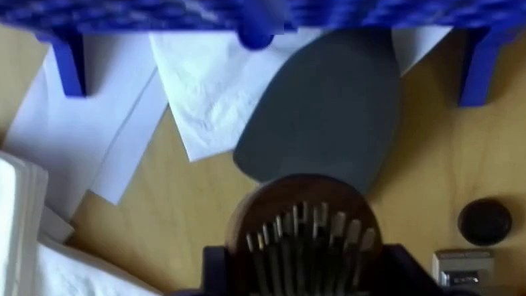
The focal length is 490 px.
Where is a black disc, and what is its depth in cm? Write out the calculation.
Pixel: (484, 222)
Edges: (474, 201), (496, 244)
Size in pixels = √((496 - 474)² + (244 - 201)²) = 48 px
Physical size ≈ 3.2 cm
Depth = focal length × physical size / size in pixels = 490 × 3.2 / 48 = 32.7 cm
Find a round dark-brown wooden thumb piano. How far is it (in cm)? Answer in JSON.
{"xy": [307, 237], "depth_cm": 15.5}
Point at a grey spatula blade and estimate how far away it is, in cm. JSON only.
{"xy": [327, 110], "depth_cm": 30.0}
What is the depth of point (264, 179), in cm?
34.0
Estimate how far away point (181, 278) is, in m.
0.376
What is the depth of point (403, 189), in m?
0.332
